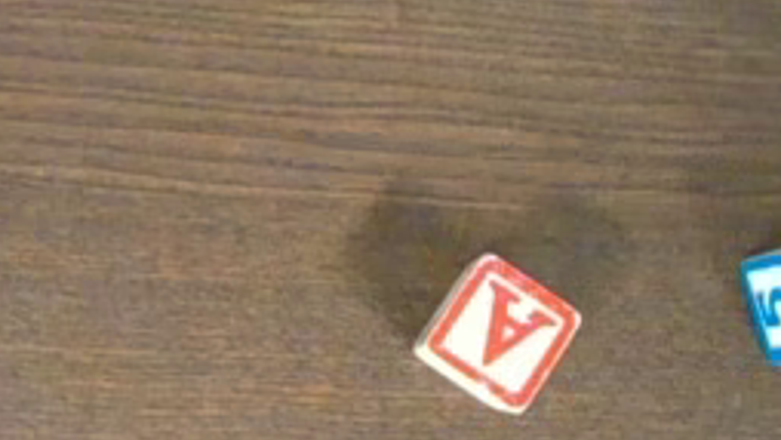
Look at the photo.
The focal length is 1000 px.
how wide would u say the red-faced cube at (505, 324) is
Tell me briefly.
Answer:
From the image, the width of the red-faced cube at (505, 324) is estimated at 3.1 centimeters.
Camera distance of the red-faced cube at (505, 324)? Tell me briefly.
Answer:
Seen from the camera, the red-faced cube at (505, 324) lies at a depth of 25.0 centimeters.
